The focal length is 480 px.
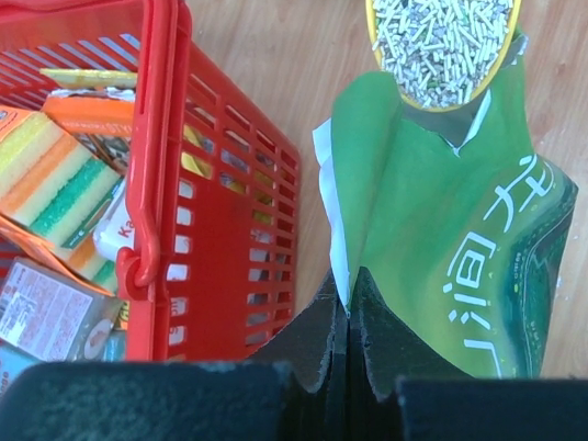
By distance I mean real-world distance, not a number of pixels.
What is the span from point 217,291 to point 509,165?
0.621 feet

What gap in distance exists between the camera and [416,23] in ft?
0.563

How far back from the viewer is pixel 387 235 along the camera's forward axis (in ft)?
0.515

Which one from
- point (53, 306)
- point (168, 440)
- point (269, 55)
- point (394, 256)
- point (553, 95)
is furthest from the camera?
point (269, 55)

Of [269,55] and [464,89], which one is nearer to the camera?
[464,89]

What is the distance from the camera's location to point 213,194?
298 mm

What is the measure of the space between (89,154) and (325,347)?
13.44 inches

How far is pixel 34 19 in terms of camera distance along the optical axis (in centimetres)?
27.9

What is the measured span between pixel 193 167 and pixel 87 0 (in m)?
0.100

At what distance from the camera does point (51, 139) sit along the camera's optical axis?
0.363 meters

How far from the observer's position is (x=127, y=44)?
29.5 centimetres

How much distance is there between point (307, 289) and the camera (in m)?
0.447

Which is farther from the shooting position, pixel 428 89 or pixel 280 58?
pixel 280 58

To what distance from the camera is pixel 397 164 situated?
158 millimetres

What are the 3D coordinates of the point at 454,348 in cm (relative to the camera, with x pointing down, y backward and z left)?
(5.6, -19.9, -7.0)

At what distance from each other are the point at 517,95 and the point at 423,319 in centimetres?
9.7

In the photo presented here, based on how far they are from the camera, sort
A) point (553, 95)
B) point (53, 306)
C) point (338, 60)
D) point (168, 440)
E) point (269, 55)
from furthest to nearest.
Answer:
point (269, 55), point (338, 60), point (53, 306), point (553, 95), point (168, 440)

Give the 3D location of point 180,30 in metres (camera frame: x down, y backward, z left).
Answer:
(-0.094, -0.243, 0.055)

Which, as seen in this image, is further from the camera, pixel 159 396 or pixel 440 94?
pixel 440 94

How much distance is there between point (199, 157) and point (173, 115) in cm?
4.3

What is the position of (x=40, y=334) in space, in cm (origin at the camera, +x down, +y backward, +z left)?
(9.6, -42.5, 21.1)

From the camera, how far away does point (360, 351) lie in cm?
8.3

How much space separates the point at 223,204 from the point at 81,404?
0.917 ft
